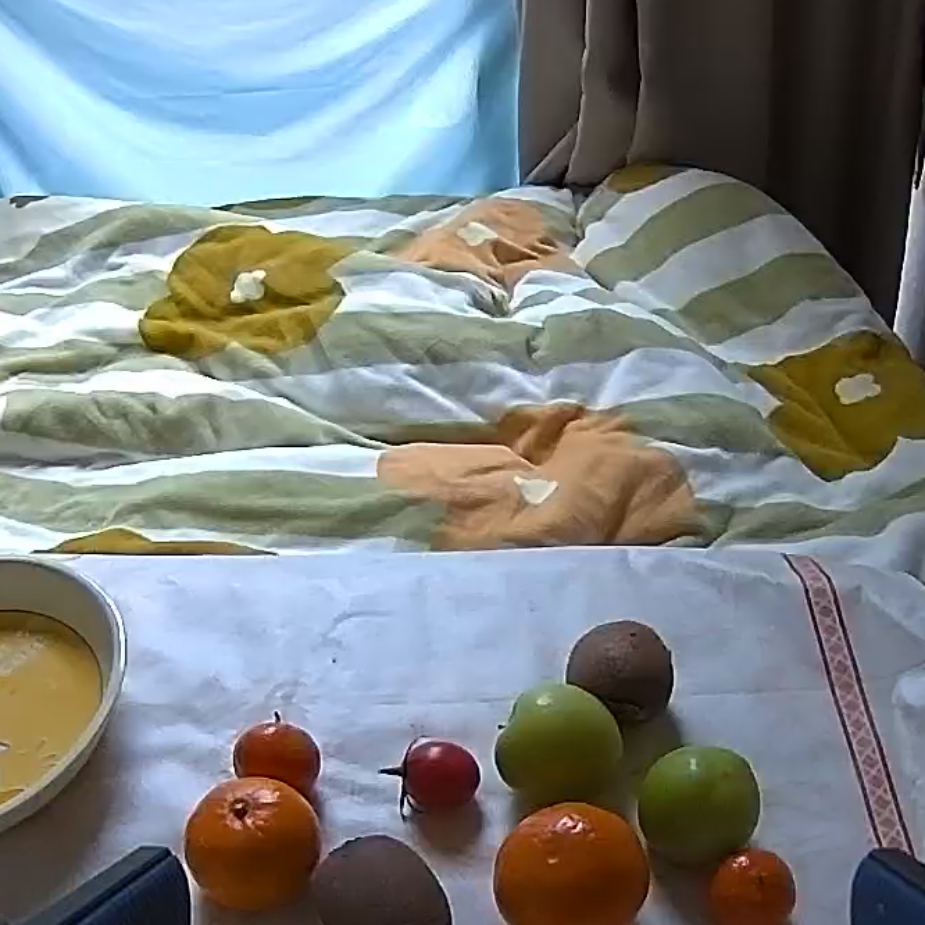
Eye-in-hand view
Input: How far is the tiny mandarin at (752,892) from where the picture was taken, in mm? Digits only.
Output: 407
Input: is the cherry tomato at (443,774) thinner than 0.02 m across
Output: No.
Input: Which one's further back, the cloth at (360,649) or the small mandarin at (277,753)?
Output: cloth
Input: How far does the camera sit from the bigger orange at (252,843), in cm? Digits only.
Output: 40.6
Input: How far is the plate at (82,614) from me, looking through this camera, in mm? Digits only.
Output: 527
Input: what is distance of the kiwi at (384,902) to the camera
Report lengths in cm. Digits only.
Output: 39.8
